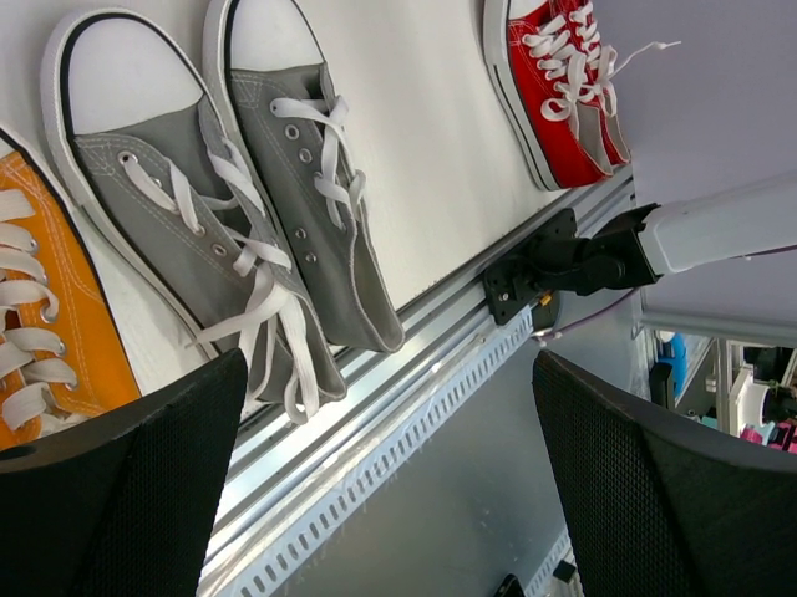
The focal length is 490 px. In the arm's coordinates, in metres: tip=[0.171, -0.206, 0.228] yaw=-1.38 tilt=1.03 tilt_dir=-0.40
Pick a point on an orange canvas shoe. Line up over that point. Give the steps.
Orange canvas shoe: pixel (65, 367)
Where the gripper would land: (158, 308)
Gap right in the image ≈ -0.060 m
Gap up in the image ≈ -0.018 m
Image right, in the arm's axes = (cos(yaw), sin(yaw)) = (cos(-1.38), sin(-1.38)) = (0.190, -0.982)
Image up, in the arm's axes = (-sin(yaw), cos(yaw)) = (0.982, 0.190)
Move = gap right * image right + gap up * image up = -0.060 * (0.190, -0.982) + (-0.018) * (0.982, 0.190) = (-0.029, 0.056) m
Target = tip + move = (0.171, -0.206) + (-0.029, 0.056) = (0.142, -0.150) m
Distance to move = sqrt((-0.029)^2 + 0.056^2) = 0.063 m
Already lined up (within 0.02 m)? 0.063 >= 0.02, so no
